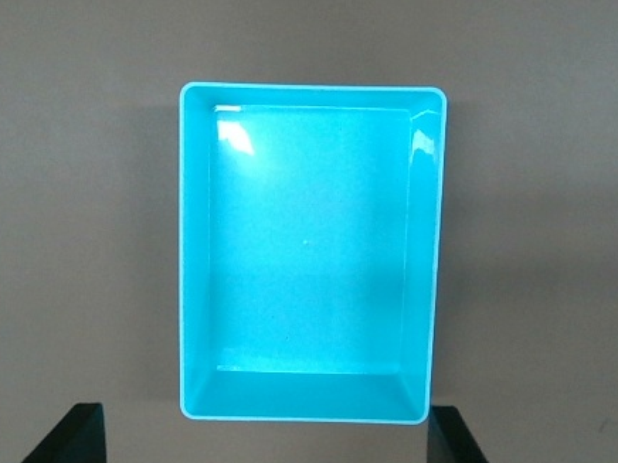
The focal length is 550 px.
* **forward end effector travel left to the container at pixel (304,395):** 16.1 inches.
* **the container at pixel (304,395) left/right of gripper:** Right.
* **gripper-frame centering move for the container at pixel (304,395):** 0.5 inches right, then 6.0 inches down.
